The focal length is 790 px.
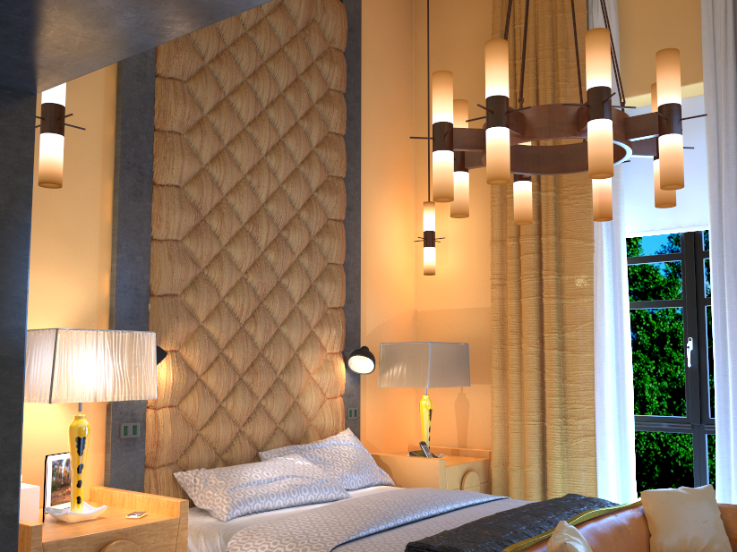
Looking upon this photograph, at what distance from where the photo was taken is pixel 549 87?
5252 millimetres

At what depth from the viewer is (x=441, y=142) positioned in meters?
3.22

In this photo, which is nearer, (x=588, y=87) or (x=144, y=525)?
(x=588, y=87)

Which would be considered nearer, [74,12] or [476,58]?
[74,12]

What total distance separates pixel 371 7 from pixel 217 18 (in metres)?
4.19

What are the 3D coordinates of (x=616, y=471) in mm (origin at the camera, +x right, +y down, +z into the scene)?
(1529, 1209, 4820)

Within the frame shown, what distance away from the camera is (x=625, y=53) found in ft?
16.9

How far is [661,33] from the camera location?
500 cm

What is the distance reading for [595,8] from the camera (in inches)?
205

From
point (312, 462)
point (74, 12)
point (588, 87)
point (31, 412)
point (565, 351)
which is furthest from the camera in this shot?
point (565, 351)

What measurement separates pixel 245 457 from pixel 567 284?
2276 millimetres

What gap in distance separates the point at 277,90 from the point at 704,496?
10.8 feet

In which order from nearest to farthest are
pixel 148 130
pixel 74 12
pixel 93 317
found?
pixel 74 12, pixel 93 317, pixel 148 130

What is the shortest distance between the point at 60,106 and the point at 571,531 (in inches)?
100

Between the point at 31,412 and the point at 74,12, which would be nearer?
the point at 74,12

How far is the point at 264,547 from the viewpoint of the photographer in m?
3.39

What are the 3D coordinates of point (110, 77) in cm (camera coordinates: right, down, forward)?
(-132, -101, 413)

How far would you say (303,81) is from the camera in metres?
5.14

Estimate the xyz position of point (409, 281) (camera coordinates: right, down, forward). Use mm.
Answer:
(313, 41, 6012)

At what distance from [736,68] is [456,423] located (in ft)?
9.72

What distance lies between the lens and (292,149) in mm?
5010

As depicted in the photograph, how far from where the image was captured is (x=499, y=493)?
5230 millimetres

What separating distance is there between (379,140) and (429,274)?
1051mm
